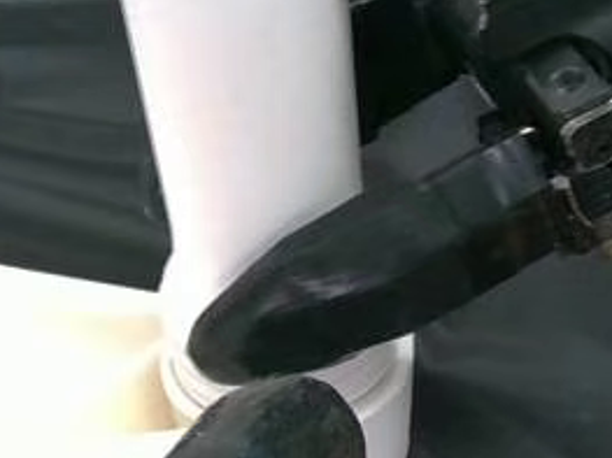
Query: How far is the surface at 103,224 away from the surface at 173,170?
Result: 12.0 cm
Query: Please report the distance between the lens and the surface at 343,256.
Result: 15.8 cm
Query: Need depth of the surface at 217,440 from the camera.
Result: 7.7 cm
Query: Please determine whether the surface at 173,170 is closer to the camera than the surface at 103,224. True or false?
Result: true
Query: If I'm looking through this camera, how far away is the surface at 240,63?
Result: 16.1 cm
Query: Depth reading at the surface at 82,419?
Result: 21.9 cm
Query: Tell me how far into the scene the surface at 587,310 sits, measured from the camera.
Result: 25.9 cm
